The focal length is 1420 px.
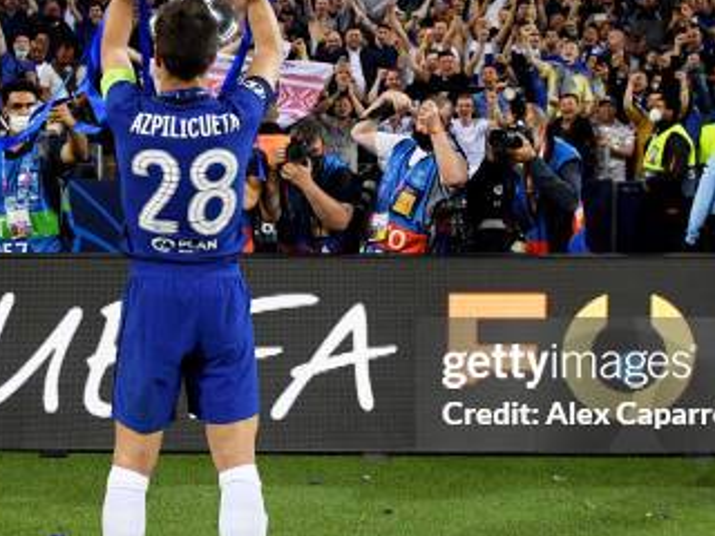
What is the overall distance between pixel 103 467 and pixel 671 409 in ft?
9.55

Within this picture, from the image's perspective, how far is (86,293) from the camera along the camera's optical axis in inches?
281

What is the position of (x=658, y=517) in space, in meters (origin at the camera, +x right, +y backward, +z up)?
(1.35, -6.51, -1.12)

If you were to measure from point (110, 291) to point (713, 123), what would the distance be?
582cm

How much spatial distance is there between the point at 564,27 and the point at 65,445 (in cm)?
847

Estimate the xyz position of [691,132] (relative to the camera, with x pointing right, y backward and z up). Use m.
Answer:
(2.85, -12.24, 1.16)

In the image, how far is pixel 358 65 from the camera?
1401 cm

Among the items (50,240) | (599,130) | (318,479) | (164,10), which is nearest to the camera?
(164,10)

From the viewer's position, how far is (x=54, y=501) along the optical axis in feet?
21.8

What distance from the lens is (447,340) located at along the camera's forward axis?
23.8ft

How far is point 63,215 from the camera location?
8.60 m

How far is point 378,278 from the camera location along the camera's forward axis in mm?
7211

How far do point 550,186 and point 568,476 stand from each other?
1948mm

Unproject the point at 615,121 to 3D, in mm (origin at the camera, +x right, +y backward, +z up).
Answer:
(2340, -12973, 1330)

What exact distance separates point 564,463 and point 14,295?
9.76 feet

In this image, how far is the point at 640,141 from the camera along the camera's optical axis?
12555 millimetres

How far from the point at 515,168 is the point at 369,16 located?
27.3ft

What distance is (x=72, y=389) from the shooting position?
7.17 m

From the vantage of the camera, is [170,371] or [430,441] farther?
[430,441]

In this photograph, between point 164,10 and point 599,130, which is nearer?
point 164,10

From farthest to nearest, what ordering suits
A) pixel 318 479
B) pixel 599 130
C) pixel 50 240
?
pixel 599 130 > pixel 50 240 > pixel 318 479

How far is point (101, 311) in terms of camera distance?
714cm

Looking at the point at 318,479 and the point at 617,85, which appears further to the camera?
the point at 617,85
